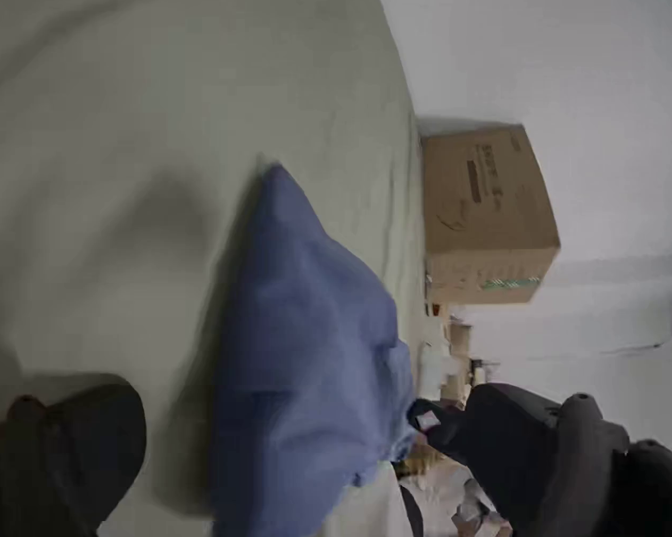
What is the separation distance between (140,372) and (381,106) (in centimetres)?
49.2

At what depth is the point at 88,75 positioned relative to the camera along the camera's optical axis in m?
0.06

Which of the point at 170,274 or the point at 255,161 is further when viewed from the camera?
the point at 255,161

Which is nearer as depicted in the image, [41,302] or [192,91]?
[41,302]

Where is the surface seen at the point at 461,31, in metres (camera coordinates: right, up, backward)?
(0.454, 0.795, -0.769)

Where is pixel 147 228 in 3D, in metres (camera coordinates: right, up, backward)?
(-0.064, 0.013, -0.089)

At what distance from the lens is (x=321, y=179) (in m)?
0.22

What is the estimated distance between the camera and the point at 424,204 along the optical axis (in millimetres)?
1092

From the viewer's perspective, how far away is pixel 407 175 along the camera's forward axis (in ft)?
2.21

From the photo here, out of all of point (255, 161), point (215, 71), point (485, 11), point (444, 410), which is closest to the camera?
point (215, 71)

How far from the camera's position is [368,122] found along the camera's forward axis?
36.3cm

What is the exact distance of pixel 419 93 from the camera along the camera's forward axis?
1.06m

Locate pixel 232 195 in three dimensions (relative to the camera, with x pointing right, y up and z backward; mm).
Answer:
(-47, 33, -130)

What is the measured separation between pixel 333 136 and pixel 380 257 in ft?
0.60

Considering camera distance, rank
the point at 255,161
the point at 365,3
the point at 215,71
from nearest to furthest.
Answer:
the point at 215,71 < the point at 255,161 < the point at 365,3

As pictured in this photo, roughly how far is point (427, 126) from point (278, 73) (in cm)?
123.6

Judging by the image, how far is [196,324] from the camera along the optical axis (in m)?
0.11

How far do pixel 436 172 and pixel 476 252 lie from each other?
0.39 meters

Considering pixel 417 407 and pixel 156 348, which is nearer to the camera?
pixel 156 348

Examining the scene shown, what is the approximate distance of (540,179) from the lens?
3.179 feet

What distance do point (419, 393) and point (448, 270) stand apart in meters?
0.46

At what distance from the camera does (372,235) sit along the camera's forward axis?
0.36 m

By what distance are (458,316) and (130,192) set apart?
7.490 ft
